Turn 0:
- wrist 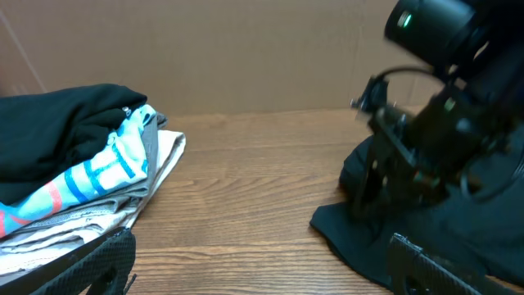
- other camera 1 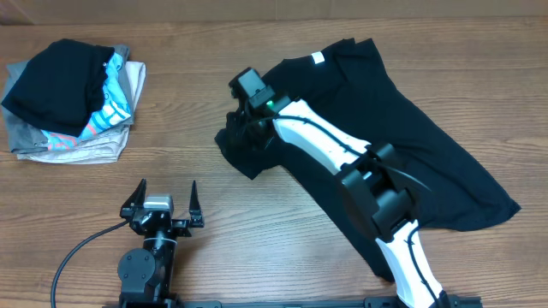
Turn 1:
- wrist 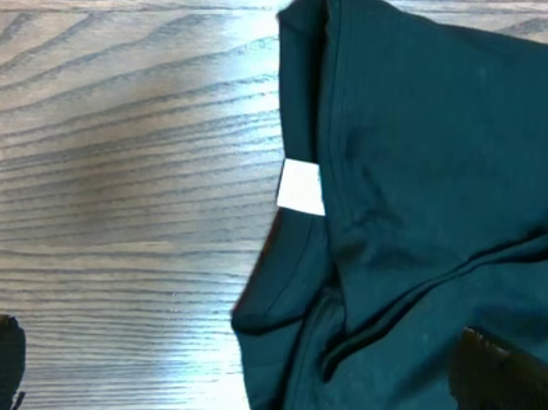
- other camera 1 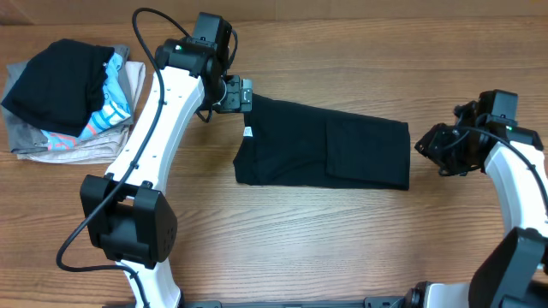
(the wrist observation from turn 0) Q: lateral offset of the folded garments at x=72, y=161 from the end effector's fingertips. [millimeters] Left: 228 millimeters.
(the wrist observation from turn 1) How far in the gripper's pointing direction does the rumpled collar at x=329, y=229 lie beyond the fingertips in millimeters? 138 millimeters.
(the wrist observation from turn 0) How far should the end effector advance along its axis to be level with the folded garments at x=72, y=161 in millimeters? 203 millimeters.
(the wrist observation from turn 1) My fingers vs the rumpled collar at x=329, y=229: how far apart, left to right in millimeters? Right: 49 millimeters.
